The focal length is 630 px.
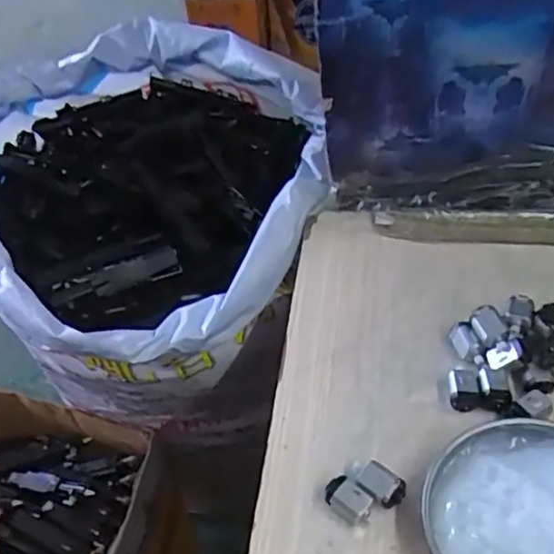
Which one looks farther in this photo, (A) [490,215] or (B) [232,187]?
(B) [232,187]

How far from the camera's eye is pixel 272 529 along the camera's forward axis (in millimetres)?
358

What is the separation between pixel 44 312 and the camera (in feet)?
1.635

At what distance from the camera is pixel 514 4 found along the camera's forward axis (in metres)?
0.439

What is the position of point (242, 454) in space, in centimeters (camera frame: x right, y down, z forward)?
(-4.3, 21.9, 75.6)

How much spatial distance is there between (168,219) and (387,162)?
234 mm

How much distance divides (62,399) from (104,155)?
0.939 feet

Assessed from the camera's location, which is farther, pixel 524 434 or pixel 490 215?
pixel 490 215

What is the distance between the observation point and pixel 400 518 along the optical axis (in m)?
0.356

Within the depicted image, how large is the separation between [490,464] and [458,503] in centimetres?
3.2

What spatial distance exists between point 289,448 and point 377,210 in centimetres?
25.4

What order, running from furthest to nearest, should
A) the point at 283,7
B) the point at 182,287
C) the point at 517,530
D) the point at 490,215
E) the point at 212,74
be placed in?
the point at 283,7 > the point at 212,74 > the point at 182,287 > the point at 490,215 > the point at 517,530

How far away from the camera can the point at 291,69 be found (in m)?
0.602

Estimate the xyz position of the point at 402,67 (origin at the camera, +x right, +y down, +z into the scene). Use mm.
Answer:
(92, -153, 473)

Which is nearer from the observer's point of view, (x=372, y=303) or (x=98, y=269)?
(x=372, y=303)

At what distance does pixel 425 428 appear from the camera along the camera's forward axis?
0.404m

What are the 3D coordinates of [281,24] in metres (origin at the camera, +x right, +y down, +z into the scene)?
(0.014, -0.863, 2.238)

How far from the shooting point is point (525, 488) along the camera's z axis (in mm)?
342

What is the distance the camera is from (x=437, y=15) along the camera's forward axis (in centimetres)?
45.1

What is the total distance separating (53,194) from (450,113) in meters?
0.399

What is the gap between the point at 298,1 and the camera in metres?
2.071

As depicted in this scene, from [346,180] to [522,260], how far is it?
0.533 ft

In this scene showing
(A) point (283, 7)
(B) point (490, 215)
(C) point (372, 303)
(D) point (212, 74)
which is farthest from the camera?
(A) point (283, 7)
